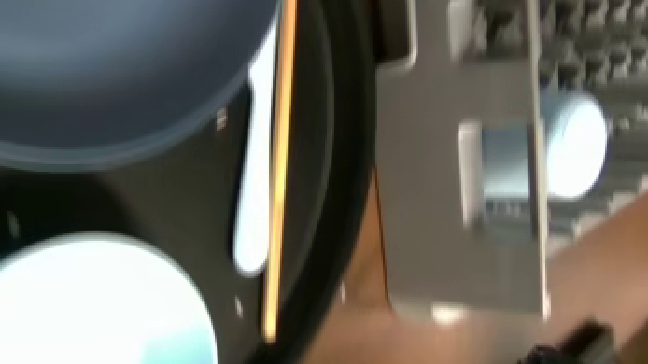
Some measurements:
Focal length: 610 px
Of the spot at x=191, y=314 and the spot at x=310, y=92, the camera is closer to the spot at x=191, y=314.
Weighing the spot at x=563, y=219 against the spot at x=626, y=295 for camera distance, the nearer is the spot at x=563, y=219.
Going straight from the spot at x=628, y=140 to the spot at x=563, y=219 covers 17 cm.
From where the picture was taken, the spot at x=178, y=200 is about 28 cm away.
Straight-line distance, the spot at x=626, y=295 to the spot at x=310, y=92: 56 cm.
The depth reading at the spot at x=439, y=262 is 38 cm.
